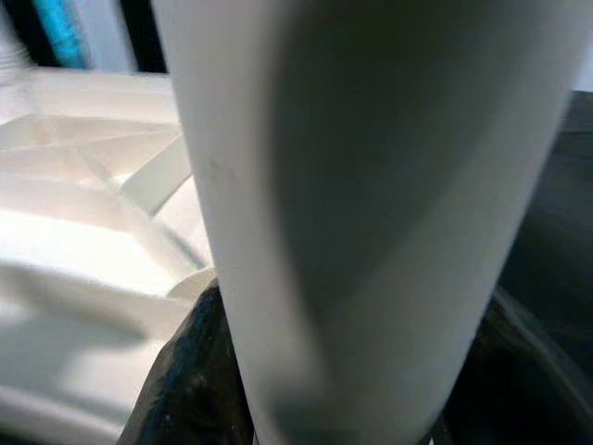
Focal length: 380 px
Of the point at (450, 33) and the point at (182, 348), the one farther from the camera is the point at (182, 348).
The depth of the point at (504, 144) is 50 mm.
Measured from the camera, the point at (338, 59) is 38 mm away.
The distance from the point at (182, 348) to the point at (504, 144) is 57 mm.
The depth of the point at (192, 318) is 67 mm.
